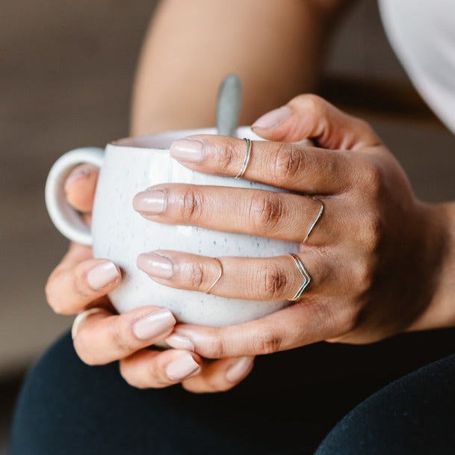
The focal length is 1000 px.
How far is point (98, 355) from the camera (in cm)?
46.7
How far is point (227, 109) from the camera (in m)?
0.483
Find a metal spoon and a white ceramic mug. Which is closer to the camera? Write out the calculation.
Metal spoon: pixel (228, 104), depth ~ 48.4 cm
White ceramic mug: pixel (146, 234), depth ~ 41.2 cm
Comparison: 41.2 < 48.4
Closer: white ceramic mug
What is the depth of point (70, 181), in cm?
50.0
